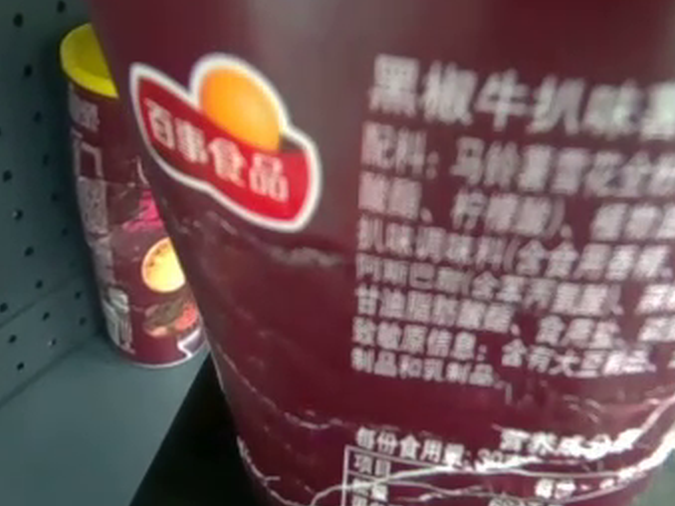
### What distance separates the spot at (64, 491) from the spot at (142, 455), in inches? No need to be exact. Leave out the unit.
2

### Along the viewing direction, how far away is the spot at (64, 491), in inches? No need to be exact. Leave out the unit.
14

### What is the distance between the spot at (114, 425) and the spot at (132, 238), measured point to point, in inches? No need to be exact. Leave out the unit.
5

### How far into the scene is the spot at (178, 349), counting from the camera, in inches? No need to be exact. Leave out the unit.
17

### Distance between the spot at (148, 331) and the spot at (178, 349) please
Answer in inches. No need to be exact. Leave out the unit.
1

